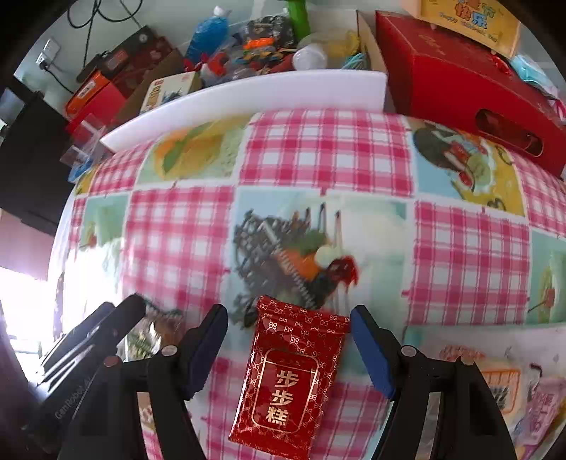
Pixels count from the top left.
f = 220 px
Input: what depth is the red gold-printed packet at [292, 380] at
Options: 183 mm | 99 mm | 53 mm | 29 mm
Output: 99 mm
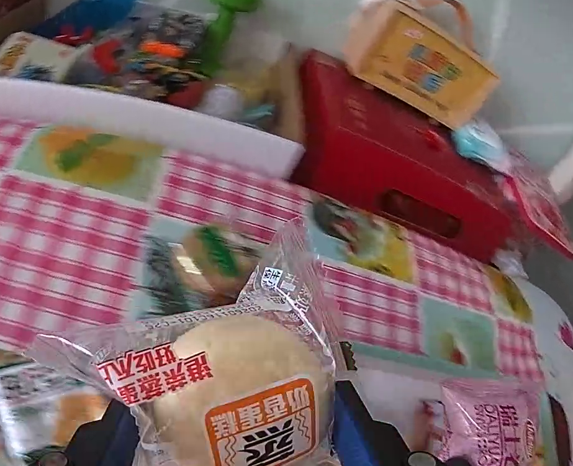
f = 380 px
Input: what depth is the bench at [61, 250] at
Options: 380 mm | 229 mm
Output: 229 mm
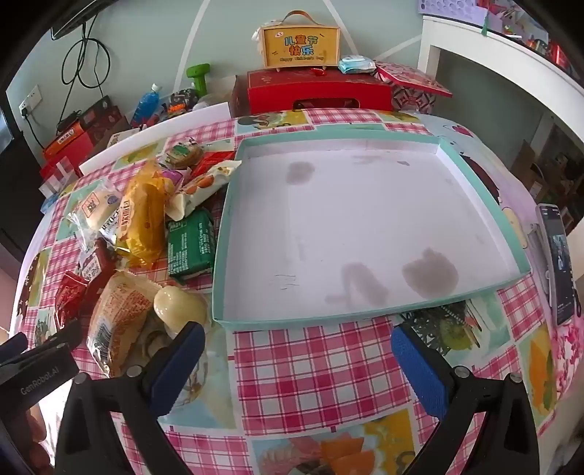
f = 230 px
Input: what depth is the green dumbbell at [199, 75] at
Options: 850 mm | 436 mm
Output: 436 mm
